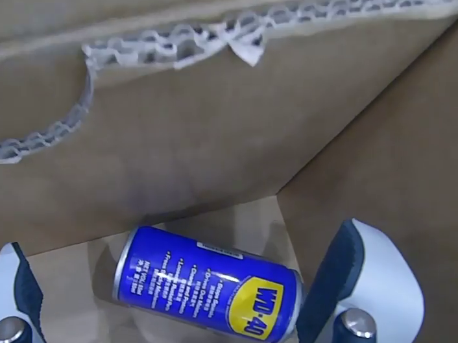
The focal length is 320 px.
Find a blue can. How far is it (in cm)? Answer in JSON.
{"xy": [205, 294], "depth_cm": 15.7}
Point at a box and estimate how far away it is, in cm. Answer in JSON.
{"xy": [174, 61], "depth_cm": 6.9}
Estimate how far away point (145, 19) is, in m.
0.062
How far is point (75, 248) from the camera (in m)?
0.206
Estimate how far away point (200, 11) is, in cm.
6.3
